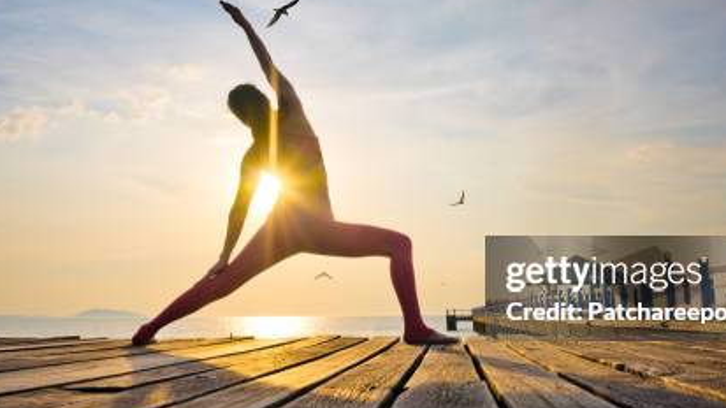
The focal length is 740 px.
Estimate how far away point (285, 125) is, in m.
3.720
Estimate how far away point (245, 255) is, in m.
3.786
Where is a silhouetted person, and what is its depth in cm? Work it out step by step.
Location: (292, 206)
Opposite edges: (222, 2), (405, 340)
Size in the image = √((405 - 222)² + (340 - 2)²) = 384 px
True size ≈ 191.9 cm
Depth = focal length × true size / size in the image = 740 × 191.9 / 384 = 369.8 cm
